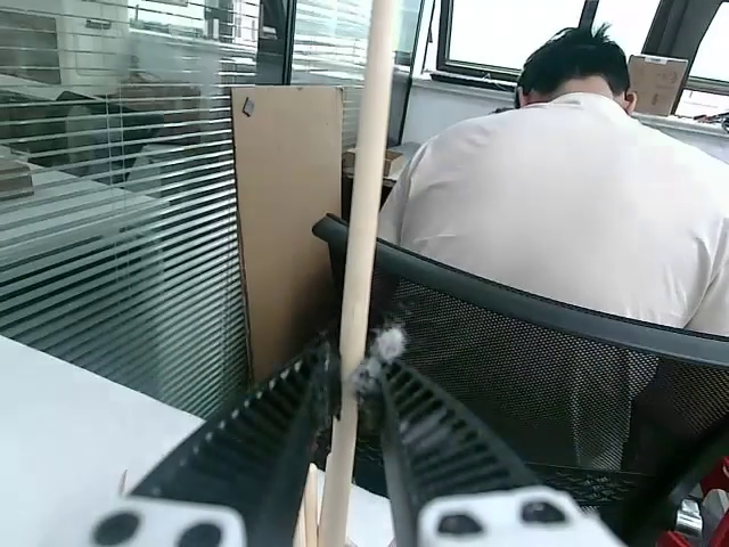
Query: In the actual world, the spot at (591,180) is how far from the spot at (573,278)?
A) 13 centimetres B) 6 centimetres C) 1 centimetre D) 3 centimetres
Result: A
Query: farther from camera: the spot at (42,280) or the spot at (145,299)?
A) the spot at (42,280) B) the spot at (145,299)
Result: B
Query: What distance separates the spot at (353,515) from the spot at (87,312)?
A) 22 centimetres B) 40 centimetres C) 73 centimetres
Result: C
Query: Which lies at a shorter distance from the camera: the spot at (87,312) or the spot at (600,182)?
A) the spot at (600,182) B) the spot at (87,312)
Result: A
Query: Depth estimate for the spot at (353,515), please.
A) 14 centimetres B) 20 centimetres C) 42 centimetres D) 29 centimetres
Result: C
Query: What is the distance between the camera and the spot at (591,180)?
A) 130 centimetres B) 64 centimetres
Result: B
